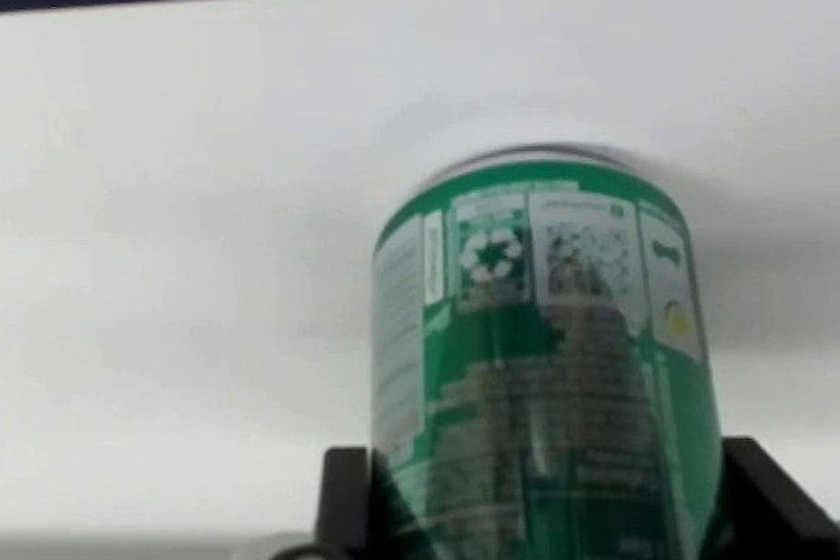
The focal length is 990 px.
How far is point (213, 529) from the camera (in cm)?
36.7
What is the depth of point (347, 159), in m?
0.17
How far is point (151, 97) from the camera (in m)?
0.16
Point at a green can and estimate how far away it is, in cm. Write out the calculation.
Pixel: (544, 392)
Edges: (376, 452), (716, 418)
Apparent span = √((716 − 376)² + (452 − 418)²) = 342 px
Actual span ≈ 5.2 cm
Distance from the camera = focal length × actual span / apparent span = 990 × 5.2 / 342 = 15.1 cm
